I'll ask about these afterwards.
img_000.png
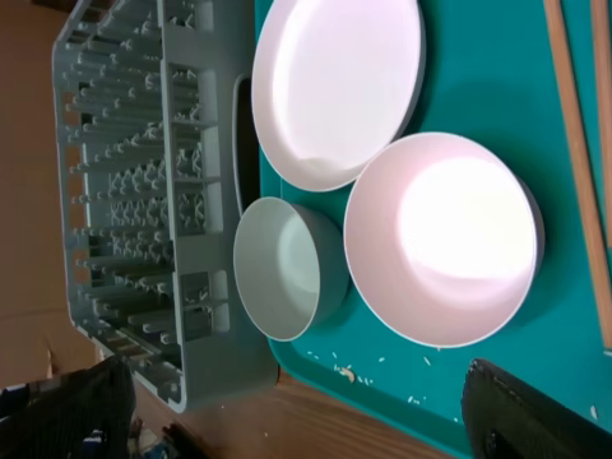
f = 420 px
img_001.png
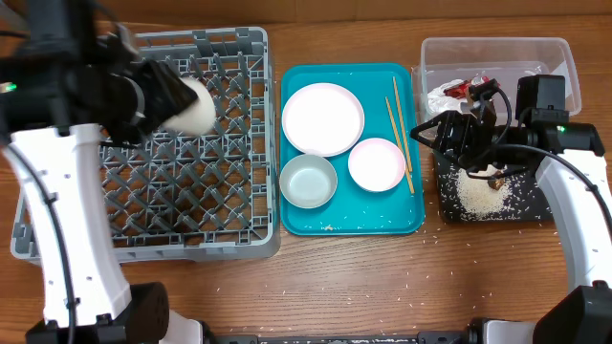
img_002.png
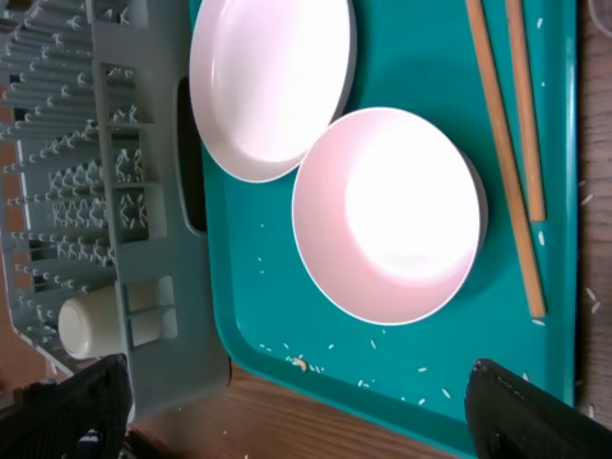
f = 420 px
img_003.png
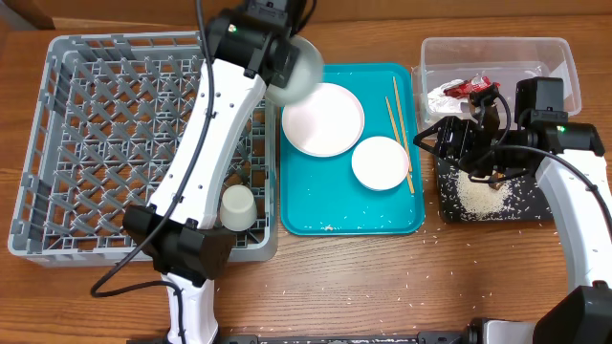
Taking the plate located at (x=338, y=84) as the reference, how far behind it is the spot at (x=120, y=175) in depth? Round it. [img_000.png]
38 cm
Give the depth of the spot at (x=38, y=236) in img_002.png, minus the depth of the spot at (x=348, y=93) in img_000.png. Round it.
36 cm
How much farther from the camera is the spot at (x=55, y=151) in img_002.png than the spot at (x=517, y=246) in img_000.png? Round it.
35 cm
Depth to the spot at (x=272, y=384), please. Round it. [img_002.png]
38 cm
